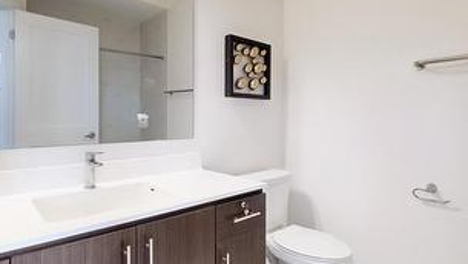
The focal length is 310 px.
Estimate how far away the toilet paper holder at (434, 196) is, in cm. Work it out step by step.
Opposite edges: (411, 192), (458, 207)
Actual span ≈ 27.4 cm
Span in the image = √((458 − 411)² + (207 − 192)²) = 49 px
Distance from the camera = focal length × actual span ÷ span in the image = 310 × 27.4 ÷ 49 = 173.3 cm
